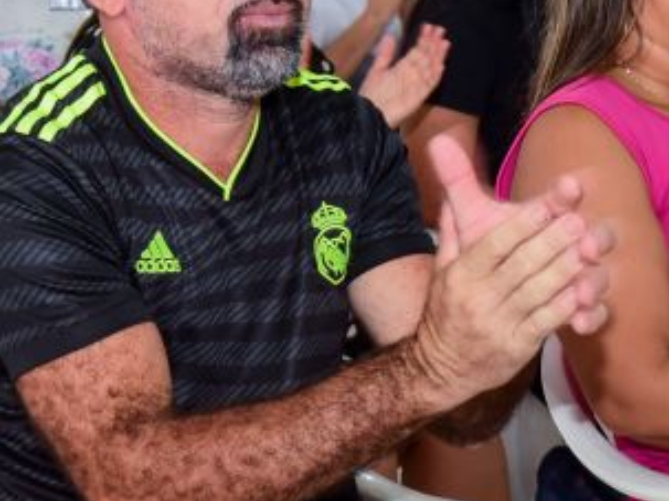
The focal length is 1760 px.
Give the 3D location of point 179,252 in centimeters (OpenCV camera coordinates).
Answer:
(-15, 0, 171)

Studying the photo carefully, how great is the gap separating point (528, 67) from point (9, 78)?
1.53 metres

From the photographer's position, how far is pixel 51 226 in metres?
1.62

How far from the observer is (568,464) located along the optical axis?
2.53m

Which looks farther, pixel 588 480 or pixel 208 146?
pixel 588 480

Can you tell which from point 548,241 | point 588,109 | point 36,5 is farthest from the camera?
point 36,5

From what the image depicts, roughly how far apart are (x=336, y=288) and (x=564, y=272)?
501 millimetres

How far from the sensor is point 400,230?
74.3 inches

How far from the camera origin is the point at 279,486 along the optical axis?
1530 millimetres

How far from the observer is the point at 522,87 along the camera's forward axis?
283 cm

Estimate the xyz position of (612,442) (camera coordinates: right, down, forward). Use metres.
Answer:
(0.35, 0.24, 2.20)

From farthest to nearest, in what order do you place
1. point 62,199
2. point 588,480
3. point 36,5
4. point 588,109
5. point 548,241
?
1. point 36,5
2. point 588,480
3. point 588,109
4. point 62,199
5. point 548,241

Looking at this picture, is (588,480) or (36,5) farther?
(36,5)

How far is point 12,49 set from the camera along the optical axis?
397 cm

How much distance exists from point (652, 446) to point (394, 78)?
0.70 m

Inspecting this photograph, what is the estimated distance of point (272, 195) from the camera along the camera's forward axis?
5.87ft

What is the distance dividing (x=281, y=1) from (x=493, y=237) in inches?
19.7

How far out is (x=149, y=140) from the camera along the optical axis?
1.75 meters

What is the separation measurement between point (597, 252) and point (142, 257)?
1.69 feet

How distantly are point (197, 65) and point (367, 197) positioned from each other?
0.84 feet

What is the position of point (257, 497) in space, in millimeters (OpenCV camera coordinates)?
(-66, 213, 1534)

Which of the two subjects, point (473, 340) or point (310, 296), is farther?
point (310, 296)

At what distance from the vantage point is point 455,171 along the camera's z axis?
1402 millimetres
